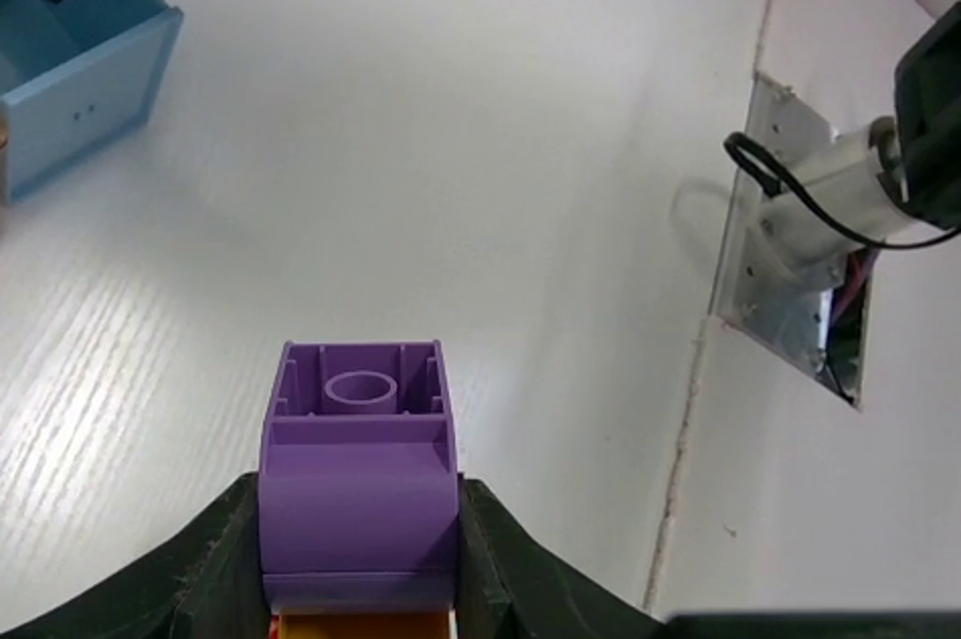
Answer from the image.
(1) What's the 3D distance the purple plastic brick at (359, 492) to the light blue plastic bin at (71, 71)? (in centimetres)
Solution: 20.9 centimetres
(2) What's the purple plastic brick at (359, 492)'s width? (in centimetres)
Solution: 3.1 centimetres
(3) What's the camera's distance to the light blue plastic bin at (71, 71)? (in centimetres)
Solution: 26.0 centimetres
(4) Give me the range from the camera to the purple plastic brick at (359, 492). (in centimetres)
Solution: 12.5 centimetres
